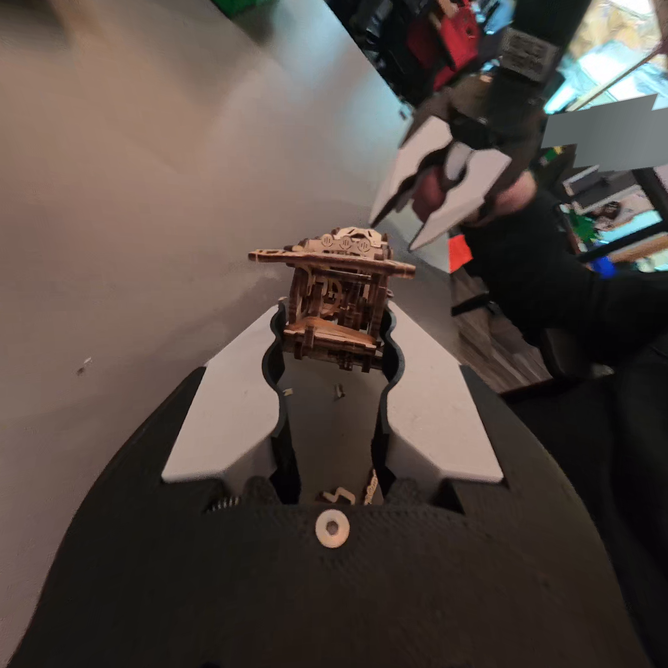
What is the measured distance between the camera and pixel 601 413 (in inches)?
10.10

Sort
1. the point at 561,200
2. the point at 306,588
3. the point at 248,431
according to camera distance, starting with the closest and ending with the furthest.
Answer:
the point at 306,588 < the point at 248,431 < the point at 561,200

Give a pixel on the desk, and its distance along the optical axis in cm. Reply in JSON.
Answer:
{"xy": [144, 181], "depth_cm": 15.8}

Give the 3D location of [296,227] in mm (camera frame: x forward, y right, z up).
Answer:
(226, -30, 86)

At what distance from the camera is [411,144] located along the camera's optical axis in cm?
21.9

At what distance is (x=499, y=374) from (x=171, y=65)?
250.2 centimetres

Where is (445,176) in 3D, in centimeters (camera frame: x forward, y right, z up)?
(24.6, 9.8, 13.8)

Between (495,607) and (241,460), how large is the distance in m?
0.051

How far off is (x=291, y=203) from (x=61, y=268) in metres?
0.160

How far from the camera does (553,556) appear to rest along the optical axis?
0.161 ft

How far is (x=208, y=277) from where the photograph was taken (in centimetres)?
16.3

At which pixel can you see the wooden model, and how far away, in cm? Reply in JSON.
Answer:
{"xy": [334, 300], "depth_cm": 13.3}

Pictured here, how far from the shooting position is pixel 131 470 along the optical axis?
62 millimetres

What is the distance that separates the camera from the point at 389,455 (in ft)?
0.235

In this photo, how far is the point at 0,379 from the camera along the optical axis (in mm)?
100

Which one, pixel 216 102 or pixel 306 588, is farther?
pixel 216 102

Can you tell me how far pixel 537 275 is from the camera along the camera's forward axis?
34.2cm

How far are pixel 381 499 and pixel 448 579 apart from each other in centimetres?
16.5

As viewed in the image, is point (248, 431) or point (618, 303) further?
point (618, 303)
